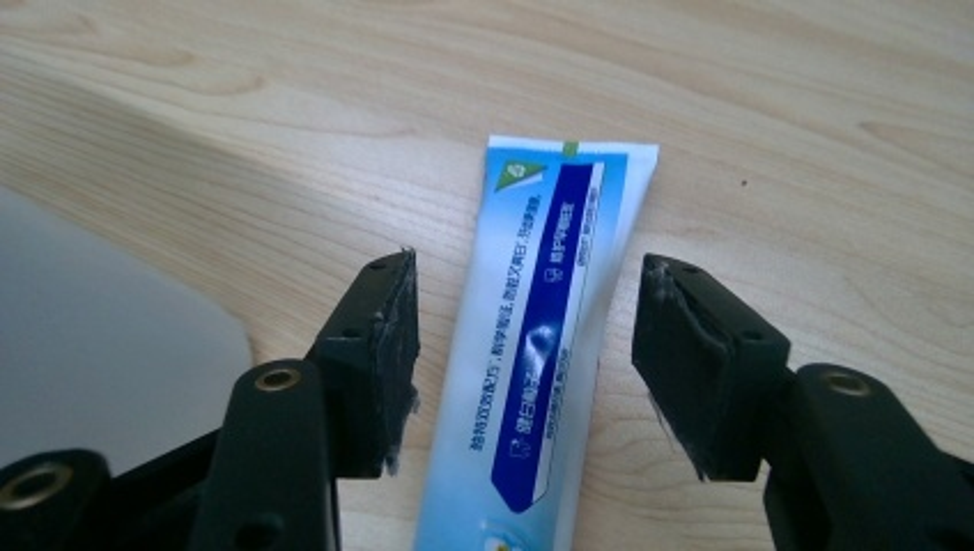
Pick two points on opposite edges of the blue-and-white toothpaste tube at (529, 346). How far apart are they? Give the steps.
Physical size ≈ 4.0 cm
Endpoints: (456, 333), (596, 359)
Size in the image = √((596 − 456)² + (359 − 333)²) = 142 px
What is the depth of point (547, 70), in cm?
19.3
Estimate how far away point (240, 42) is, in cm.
20.0
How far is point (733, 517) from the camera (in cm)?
14.5
